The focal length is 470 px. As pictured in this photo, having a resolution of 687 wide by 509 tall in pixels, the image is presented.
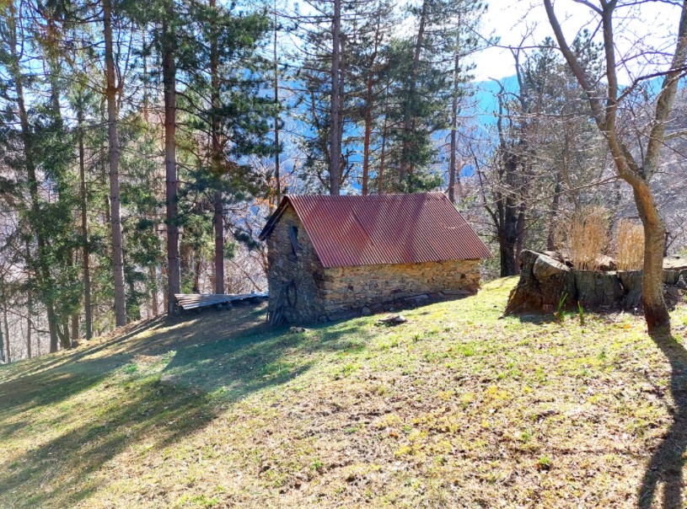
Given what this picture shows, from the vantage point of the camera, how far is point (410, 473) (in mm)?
4156

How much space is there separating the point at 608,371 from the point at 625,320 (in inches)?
65.8

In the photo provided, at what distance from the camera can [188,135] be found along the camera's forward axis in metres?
16.8

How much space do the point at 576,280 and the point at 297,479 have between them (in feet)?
16.6

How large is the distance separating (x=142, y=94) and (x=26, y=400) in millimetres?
9661

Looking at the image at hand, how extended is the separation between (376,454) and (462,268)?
9.12 meters

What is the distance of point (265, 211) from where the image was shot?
26391mm

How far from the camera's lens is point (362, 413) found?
5.46m

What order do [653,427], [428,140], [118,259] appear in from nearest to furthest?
[653,427]
[118,259]
[428,140]

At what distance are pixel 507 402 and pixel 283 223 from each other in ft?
33.6

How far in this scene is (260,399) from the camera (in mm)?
6707

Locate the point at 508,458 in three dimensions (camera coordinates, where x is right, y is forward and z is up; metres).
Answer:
(1.39, 3.96, -1.72)

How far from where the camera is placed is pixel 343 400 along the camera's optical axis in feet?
19.4

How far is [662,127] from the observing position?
15.9 ft

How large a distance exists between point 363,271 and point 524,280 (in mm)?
5135

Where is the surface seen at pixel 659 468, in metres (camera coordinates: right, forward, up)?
(2.29, 3.41, -1.55)

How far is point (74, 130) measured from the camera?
15.7 m

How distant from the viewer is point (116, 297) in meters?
15.6

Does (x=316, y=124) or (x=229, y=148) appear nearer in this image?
(x=229, y=148)

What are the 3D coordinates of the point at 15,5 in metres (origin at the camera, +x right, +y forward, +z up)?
(-7.41, 10.66, 5.63)

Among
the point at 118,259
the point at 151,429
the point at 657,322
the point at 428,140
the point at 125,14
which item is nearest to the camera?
the point at 657,322

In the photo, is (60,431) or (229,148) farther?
(229,148)

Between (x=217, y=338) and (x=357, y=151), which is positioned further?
(x=357, y=151)
